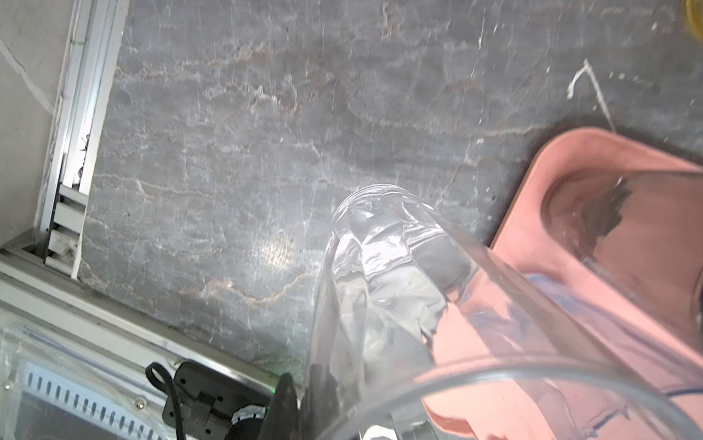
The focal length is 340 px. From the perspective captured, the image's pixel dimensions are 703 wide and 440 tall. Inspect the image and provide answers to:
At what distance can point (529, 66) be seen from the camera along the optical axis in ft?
0.86

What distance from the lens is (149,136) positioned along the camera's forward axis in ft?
0.90

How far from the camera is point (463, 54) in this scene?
26.1 centimetres

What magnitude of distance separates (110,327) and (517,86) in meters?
0.42

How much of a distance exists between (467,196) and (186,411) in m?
0.34

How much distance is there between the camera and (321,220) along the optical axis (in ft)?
0.96

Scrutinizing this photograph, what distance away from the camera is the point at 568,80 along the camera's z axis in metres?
0.27

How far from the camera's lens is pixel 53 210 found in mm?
307

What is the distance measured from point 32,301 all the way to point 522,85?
0.49m

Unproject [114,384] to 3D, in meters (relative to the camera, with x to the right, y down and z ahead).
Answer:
(-0.247, 0.159, 0.328)

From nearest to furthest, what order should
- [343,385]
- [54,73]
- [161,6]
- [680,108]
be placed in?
[343,385]
[161,6]
[680,108]
[54,73]

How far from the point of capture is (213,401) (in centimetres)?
34.2

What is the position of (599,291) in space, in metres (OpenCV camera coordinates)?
(0.199, 0.054, 0.305)

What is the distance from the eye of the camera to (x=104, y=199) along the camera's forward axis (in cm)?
28.6

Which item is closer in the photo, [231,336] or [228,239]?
[228,239]

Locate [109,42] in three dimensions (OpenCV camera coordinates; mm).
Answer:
(-208, -142, 257)

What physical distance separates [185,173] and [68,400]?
277 millimetres

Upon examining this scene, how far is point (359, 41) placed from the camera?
0.843ft

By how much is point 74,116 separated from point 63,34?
73mm

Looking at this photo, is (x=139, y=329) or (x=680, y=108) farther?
(x=139, y=329)

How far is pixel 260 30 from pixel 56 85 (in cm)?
23.4

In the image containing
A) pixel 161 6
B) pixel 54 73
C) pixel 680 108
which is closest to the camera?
pixel 161 6

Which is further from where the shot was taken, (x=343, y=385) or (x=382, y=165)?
(x=382, y=165)
